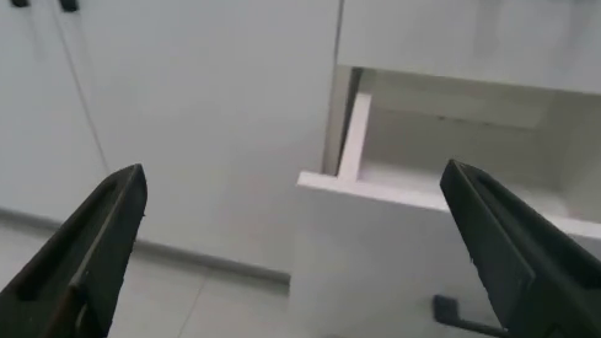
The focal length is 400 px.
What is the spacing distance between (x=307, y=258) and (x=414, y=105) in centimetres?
46.3

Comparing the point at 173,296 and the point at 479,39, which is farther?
the point at 173,296

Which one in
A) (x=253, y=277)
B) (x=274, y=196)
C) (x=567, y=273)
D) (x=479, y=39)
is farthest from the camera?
(x=253, y=277)

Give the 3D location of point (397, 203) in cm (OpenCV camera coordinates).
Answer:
(7.5, 2.8, 32.3)

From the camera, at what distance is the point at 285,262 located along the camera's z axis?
796 millimetres

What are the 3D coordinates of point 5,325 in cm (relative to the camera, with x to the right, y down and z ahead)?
(-5.4, 2.9, 6.7)

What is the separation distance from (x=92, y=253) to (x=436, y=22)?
47.8 cm

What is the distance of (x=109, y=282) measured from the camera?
0.09 meters

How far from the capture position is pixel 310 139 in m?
0.60

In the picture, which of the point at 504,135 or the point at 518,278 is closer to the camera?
the point at 518,278

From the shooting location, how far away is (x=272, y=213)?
28.21 inches

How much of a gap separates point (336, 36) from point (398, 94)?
0.897 ft

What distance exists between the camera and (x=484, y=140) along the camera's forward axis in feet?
2.30

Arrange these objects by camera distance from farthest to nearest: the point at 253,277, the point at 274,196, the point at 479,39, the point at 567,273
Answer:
the point at 253,277 > the point at 274,196 > the point at 479,39 > the point at 567,273

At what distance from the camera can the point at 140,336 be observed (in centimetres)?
77.0

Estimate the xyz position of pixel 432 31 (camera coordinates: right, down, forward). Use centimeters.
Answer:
(14.9, -15.7, 48.6)

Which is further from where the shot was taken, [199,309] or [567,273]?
[199,309]

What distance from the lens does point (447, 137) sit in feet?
2.31

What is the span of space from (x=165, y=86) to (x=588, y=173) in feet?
1.96

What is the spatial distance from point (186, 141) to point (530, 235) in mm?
608

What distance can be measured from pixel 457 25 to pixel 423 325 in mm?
332

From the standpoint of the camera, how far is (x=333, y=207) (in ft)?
1.11

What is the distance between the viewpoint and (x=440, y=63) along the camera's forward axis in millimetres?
505
